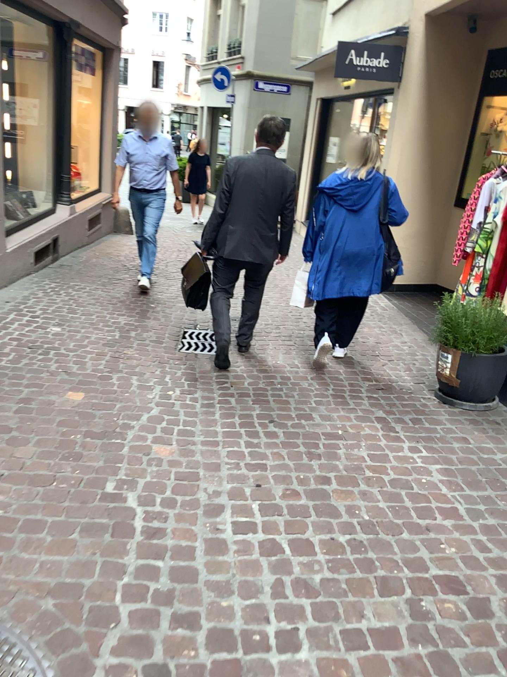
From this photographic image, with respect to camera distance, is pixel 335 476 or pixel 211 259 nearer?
pixel 335 476

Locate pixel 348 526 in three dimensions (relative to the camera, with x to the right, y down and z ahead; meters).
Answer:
(0.38, 0.77, 2.22)

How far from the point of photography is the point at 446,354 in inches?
136

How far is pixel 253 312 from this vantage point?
3.99m

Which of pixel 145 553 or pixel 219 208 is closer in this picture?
pixel 145 553

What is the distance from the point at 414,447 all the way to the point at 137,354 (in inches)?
76.3

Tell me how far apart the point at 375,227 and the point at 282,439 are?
1.61m

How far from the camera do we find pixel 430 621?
177cm

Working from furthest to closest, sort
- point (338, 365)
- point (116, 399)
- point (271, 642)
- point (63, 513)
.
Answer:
1. point (338, 365)
2. point (116, 399)
3. point (63, 513)
4. point (271, 642)

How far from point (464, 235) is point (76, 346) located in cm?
284

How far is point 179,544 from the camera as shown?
6.65ft

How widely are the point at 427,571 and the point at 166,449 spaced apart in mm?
1272

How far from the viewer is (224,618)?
172cm

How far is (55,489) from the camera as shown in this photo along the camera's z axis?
7.38 ft

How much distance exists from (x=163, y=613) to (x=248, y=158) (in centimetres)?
270

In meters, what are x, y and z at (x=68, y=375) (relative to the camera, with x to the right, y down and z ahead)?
(-1.10, 0.27, 3.35)

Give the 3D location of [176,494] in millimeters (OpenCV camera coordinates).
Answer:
(-314, 678, 2328)

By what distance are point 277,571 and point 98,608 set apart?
0.61 m

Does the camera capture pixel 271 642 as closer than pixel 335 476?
Yes

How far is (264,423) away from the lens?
3.07 m

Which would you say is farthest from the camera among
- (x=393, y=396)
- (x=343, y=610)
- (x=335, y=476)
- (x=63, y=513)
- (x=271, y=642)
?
(x=393, y=396)

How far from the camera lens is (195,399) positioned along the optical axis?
129 inches

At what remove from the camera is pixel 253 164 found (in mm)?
3541
